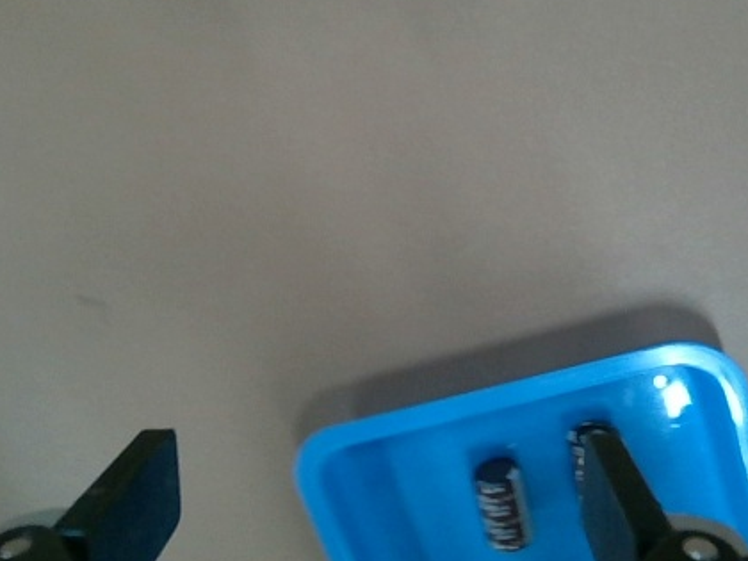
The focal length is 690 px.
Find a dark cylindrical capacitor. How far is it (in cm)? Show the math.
Pixel: (499, 487)
Opposite edges: (494, 460), (512, 551)
Span in the image = sqrt((512 - 494)^2 + (551 - 460)^2) = 93 px
True span ≈ 5.3 cm
Depth = focal length * true span / span in the image = 690 * 5.3 / 93 = 39.3 cm
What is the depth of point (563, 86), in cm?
36.5
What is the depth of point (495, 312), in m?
0.403
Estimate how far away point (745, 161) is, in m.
0.364
